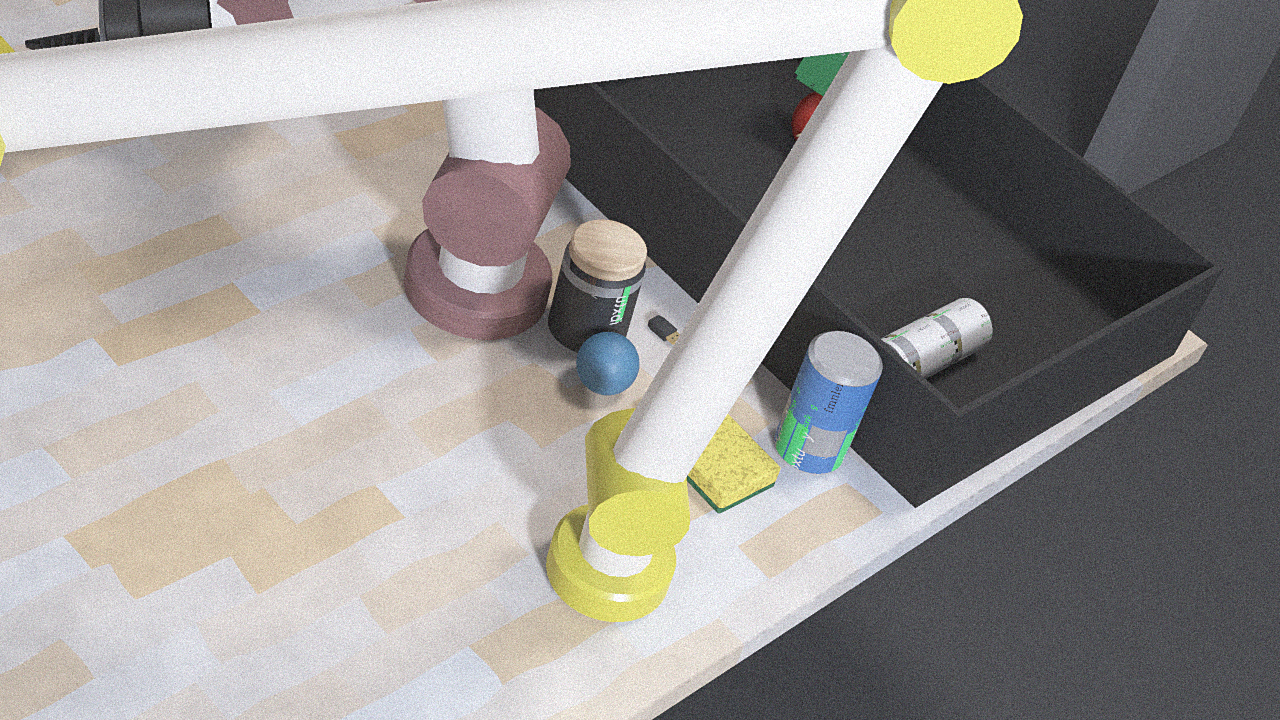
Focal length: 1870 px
If I'm looking through this camera, how far away is the ball @ (607, 363)? [m]
Answer:
approx. 1.64 m
How much deeper does pixel (1005, 602) sit in the image than the can @ (943, 336)? [m]
Answer:
approx. 0.72 m
How long would a straight line from the plug @ (663, 329) to the ball @ (607, 363) be? [m]
Answer:
approx. 0.12 m
Pixel (525, 217) and pixel (1215, 301): which is further from the camera?
Answer:
pixel (1215, 301)
Can you tell me which is farther away, pixel (244, 149) or pixel (541, 82)?
Answer:
pixel (244, 149)
